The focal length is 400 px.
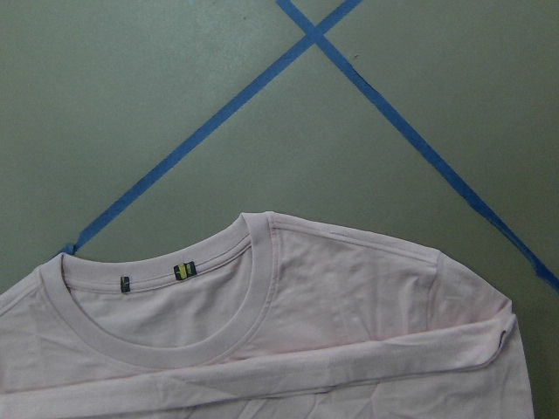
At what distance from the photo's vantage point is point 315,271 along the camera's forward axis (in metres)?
0.313

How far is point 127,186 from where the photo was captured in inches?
13.07

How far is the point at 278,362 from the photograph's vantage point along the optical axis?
1.011ft

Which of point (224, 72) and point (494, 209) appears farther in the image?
point (224, 72)

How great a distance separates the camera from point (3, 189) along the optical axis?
34.0cm

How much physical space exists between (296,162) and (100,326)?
8.00 inches

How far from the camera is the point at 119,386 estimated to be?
1.026ft

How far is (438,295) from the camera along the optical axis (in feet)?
0.998

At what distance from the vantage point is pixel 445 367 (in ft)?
0.983

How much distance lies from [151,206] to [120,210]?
2.6 centimetres

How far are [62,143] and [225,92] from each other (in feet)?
0.475

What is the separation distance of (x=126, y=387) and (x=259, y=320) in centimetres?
11.6

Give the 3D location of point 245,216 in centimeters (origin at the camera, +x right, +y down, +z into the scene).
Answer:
(-2.8, 0.7, 32.2)

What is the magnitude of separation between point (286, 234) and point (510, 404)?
20.5 centimetres

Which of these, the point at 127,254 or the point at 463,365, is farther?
the point at 127,254

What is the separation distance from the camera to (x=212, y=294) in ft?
1.038

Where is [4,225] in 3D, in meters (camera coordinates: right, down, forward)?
(-0.230, 0.015, 0.336)

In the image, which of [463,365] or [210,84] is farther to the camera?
[210,84]

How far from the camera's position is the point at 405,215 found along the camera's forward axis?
31.3 centimetres

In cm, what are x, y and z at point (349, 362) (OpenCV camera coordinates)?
(5.2, 11.7, 30.5)

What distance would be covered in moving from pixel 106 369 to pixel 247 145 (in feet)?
0.685
